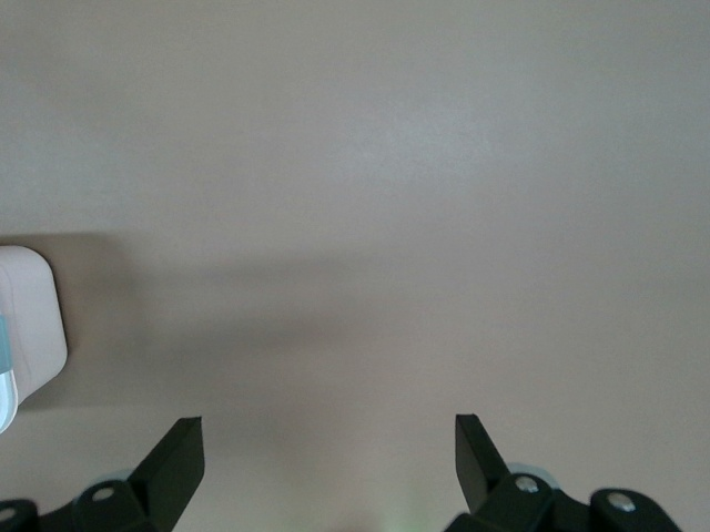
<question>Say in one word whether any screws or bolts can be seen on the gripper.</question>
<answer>Yes</answer>
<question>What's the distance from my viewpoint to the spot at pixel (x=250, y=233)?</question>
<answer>59.1 cm.</answer>
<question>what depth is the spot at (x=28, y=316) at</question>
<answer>52.3 cm.</answer>
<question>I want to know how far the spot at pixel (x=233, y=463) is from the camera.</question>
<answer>65.1 cm.</answer>
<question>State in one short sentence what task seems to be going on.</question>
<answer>An open gripper is positioned over a mostly bare surface with a white object nearby, but the exact task isn't clear.</answer>
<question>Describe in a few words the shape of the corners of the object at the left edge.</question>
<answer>Smoothly rounded</answer>
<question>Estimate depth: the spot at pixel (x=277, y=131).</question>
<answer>56.7 cm.</answer>
